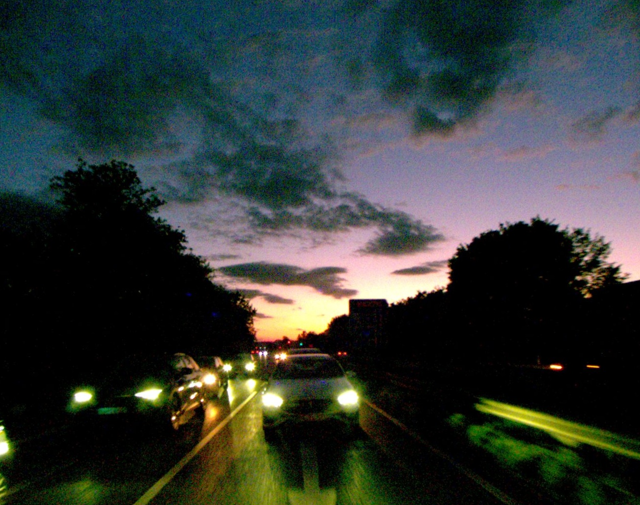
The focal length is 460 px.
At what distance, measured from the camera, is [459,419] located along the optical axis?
7.46m

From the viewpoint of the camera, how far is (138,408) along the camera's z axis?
7.73m

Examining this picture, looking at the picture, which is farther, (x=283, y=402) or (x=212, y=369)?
(x=212, y=369)

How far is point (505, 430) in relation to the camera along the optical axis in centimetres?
658

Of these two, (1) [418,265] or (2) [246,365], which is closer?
(1) [418,265]

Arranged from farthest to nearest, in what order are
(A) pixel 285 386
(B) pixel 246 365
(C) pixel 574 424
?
(B) pixel 246 365
(A) pixel 285 386
(C) pixel 574 424

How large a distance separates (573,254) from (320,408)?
1396 inches

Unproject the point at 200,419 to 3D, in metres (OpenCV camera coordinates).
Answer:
(-3.02, 4.11, 10.89)

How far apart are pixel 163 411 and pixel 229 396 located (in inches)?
350

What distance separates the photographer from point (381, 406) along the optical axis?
40.4ft

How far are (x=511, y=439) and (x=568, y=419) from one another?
4.24 ft

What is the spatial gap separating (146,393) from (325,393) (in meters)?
3.34

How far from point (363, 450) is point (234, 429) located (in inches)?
134

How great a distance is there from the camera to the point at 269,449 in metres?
7.23

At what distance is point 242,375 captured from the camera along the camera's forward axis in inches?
1098

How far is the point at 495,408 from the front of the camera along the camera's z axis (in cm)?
667

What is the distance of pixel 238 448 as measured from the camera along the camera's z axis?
729 centimetres

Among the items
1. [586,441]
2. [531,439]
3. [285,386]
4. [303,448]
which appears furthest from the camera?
[285,386]

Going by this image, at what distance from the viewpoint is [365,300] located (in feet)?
102

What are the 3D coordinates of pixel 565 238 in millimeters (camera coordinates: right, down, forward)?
(17801, -794, 36245)

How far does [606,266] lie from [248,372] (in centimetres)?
2818

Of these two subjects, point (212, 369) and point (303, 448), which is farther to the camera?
point (212, 369)

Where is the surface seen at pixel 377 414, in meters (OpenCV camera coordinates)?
(1.40, 3.91, 10.93)
